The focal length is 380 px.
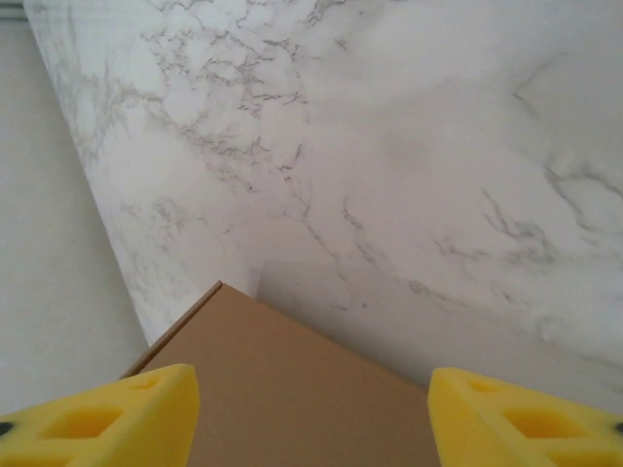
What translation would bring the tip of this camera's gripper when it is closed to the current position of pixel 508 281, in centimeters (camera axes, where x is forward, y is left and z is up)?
(6.0, -7.9, 1.8)

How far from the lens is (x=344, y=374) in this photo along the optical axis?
0.215 meters

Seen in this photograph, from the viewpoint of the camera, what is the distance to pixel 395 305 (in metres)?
0.203

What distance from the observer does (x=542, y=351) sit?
151mm

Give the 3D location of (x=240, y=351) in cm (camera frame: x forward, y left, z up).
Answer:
(24.9, 4.6, -7.5)

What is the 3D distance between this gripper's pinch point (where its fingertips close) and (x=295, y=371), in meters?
0.139

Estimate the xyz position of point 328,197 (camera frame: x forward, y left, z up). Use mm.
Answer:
(215, -10, 22)

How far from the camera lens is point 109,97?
0.431 metres

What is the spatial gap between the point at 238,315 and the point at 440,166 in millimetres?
177

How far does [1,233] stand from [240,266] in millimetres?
534

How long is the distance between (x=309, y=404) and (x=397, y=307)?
0.071 m

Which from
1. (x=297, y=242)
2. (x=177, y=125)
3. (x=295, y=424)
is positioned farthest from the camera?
(x=177, y=125)

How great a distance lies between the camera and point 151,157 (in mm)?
394

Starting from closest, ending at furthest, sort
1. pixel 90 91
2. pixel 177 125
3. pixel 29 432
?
pixel 29 432, pixel 177 125, pixel 90 91

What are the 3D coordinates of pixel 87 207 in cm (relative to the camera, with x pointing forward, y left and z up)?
(69.1, 40.7, 5.3)

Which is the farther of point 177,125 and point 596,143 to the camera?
point 177,125

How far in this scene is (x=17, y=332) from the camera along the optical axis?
2.062 ft

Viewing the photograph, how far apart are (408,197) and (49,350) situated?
0.725m

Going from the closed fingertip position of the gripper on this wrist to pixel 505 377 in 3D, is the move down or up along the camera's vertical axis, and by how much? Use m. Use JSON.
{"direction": "down", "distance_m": 0.026}

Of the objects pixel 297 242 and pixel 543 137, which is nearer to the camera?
pixel 543 137

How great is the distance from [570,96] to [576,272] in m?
0.060

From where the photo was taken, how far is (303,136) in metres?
0.214

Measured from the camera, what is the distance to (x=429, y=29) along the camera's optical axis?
0.143m

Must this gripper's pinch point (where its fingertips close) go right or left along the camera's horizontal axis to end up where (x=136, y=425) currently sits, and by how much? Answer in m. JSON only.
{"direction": "left", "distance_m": 0.030}

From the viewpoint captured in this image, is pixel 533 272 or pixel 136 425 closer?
pixel 136 425

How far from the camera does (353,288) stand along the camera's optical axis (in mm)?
225

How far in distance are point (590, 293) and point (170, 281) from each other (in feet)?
1.465
